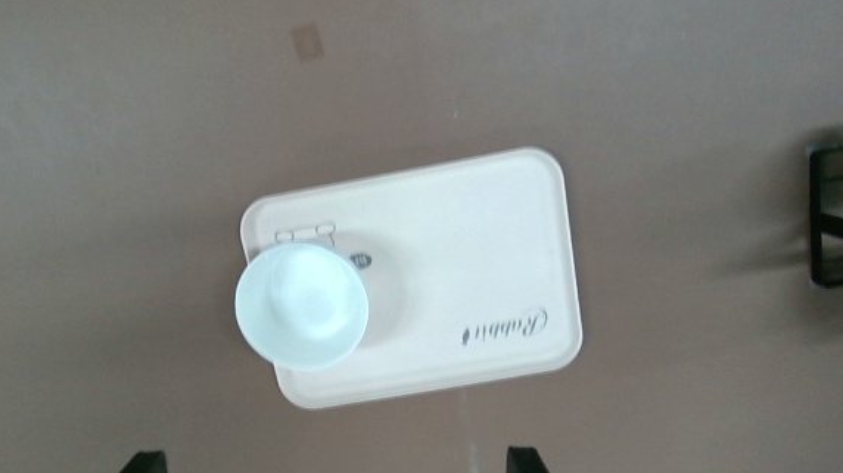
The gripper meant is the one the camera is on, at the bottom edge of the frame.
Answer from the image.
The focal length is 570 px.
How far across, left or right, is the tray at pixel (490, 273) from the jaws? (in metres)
Something like 0.119 metres right.
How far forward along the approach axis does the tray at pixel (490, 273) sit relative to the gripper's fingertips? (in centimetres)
Approximately 38.7 centimetres.
